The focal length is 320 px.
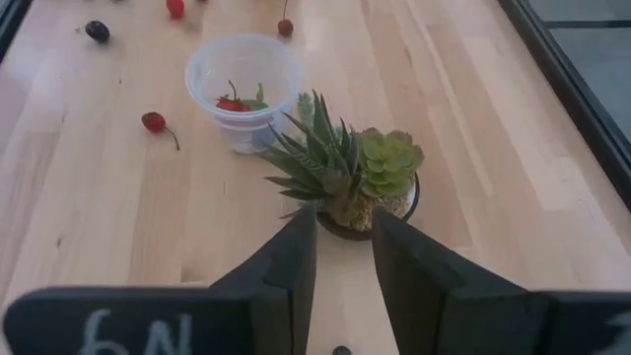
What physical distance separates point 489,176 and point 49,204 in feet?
1.503

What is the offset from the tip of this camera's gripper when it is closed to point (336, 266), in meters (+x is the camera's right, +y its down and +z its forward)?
(0.010, 0.064, 0.187)

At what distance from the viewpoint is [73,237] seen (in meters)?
0.289

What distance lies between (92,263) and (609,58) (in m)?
2.842

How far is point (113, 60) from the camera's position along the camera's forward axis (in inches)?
15.67

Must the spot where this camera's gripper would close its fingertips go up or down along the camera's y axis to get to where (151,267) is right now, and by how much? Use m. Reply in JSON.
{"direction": "down", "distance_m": 0.062}

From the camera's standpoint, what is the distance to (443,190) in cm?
34.6

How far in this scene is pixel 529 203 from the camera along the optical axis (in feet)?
1.139

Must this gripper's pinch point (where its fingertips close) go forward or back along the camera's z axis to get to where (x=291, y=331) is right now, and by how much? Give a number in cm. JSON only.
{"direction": "back", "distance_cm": 4.9}

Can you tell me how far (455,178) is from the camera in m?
0.355

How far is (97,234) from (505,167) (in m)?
0.435

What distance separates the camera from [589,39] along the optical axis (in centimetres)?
209.1

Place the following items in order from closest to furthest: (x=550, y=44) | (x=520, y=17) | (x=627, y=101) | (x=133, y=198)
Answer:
(x=133, y=198), (x=550, y=44), (x=520, y=17), (x=627, y=101)

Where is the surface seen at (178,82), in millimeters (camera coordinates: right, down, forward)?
(-166, -117, 389)

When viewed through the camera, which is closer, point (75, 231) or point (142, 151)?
point (75, 231)

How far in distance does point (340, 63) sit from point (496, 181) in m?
0.244

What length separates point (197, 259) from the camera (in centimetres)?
28.9

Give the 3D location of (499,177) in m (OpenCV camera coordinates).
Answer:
(0.211, -0.001, 0.361)

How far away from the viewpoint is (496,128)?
0.396 metres

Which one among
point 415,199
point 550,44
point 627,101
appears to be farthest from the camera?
point 627,101

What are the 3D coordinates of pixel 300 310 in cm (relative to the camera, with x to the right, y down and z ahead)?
(-0.3, 2.9, 7.1)

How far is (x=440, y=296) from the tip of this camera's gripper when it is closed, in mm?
50

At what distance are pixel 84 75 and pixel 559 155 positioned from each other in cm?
58.7

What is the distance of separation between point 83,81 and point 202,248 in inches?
10.43

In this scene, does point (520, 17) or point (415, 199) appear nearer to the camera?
point (415, 199)

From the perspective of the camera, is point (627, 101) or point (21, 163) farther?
point (627, 101)

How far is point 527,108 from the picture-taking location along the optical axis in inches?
16.43
